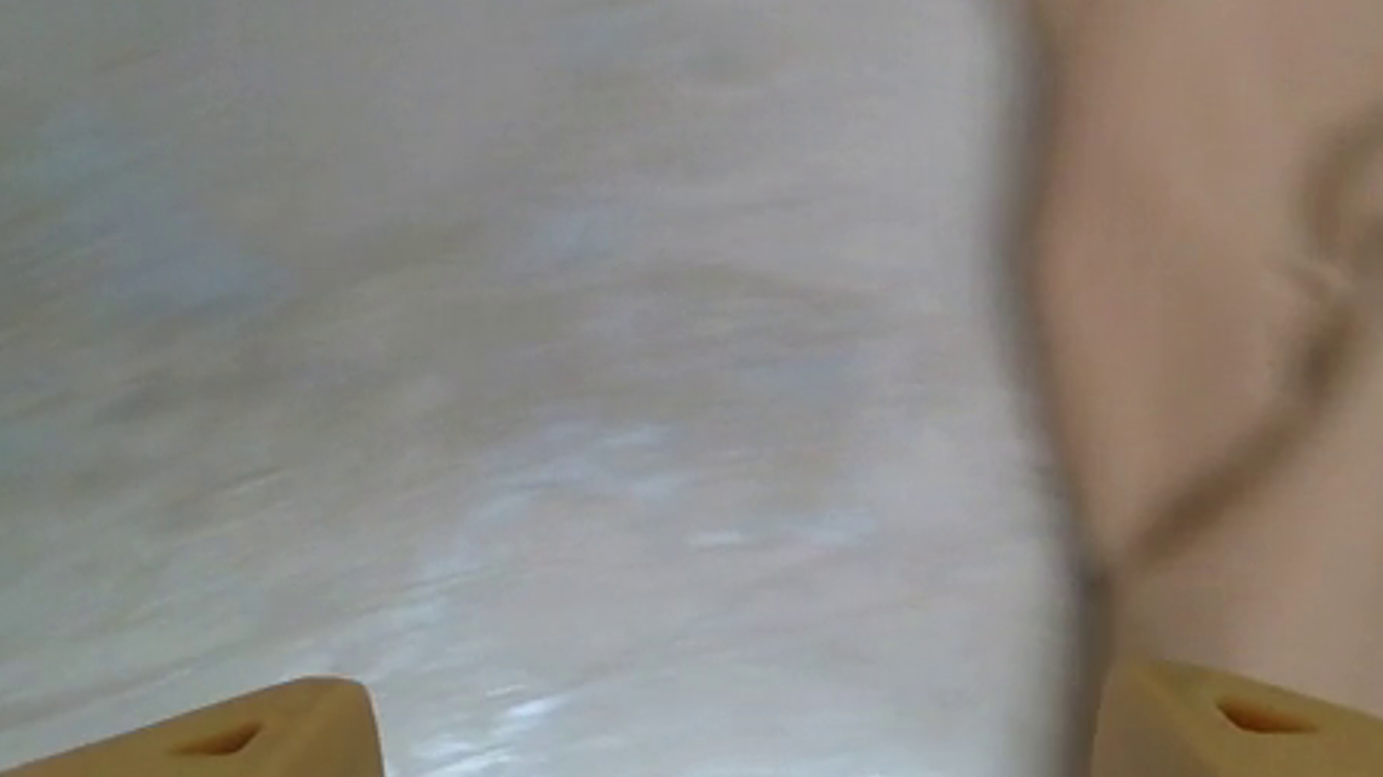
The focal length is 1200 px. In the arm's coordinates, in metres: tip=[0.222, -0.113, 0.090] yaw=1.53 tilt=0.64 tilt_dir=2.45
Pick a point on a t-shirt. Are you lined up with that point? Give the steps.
T-shirt: at (1347, 170)
Where the gripper would land, going straight down: (484, 546)
Gap right in the image ≈ 0.173 m
Gap up in the image ≈ 0.064 m
Image right, in the arm's axes = (cos(yaw), sin(yaw)) = (cos(1.53), sin(1.53)) = (0.041, 0.999)
Image up, in the arm's axes = (-sin(yaw), cos(yaw)) = (-0.999, 0.041)
Move = gap right × image right + gap up × image up = 0.173 × (0.041, 0.999) + 0.064 × (-0.999, 0.041) = (-0.057, 0.175) m
New position = tip + move = (0.222, -0.113) + (-0.057, 0.175) = (0.165, 0.062) m
Distance to move = √((-0.057)² + 0.175²) = 0.184 m
Lined up (within 0.02 m)? 0.184 ≥ 0.02, so no
